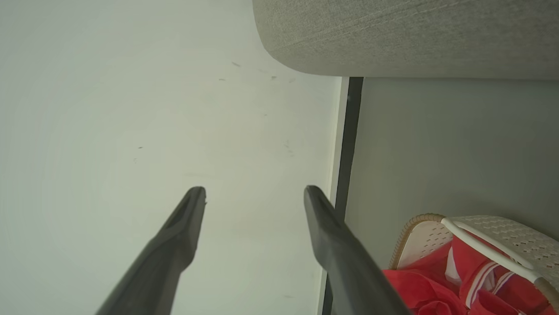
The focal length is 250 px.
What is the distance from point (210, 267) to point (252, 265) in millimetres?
145

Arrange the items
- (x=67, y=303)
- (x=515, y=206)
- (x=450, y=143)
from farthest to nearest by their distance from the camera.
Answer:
(x=67, y=303)
(x=450, y=143)
(x=515, y=206)

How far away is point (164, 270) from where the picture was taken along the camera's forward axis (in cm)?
7.0

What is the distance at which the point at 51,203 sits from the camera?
578 mm

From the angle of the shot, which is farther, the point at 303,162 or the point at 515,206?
the point at 303,162

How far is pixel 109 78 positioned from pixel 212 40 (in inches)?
9.73

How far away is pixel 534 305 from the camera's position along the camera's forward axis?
30.2 centimetres

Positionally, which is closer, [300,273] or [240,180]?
[240,180]

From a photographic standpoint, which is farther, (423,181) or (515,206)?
(423,181)

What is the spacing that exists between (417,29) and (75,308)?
105.7cm

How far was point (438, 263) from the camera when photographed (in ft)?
1.451

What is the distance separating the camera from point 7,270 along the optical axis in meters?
0.585

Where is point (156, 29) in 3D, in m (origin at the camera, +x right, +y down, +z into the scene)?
(-0.266, -0.276, 0.548)

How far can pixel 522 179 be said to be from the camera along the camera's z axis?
0.382m

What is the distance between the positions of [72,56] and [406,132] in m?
0.756

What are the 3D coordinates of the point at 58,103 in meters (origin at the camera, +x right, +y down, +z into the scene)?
(-0.496, -0.124, 0.528)

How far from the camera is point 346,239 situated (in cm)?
8.1

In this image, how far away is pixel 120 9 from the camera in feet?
1.700

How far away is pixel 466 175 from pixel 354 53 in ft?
1.184

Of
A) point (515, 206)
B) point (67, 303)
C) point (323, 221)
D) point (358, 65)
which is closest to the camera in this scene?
point (323, 221)

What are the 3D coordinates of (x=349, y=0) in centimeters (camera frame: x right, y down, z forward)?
(5.3, -12.1, 20.6)

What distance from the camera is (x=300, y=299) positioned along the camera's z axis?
933mm

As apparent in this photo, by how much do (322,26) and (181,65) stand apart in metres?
0.428
